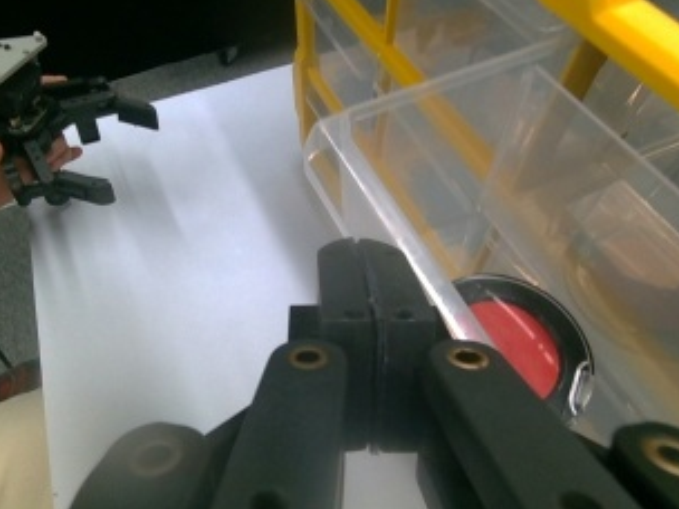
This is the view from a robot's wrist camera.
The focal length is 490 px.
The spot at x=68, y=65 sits 1323 millimeters from the camera.
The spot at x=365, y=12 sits 296 millimeters from the camera.
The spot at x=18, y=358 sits 1064 millimeters from the camera.
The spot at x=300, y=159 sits 532 millimeters from the camera.
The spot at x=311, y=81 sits 424 millimeters from the camera.
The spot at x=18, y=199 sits 351 millimeters from the camera.
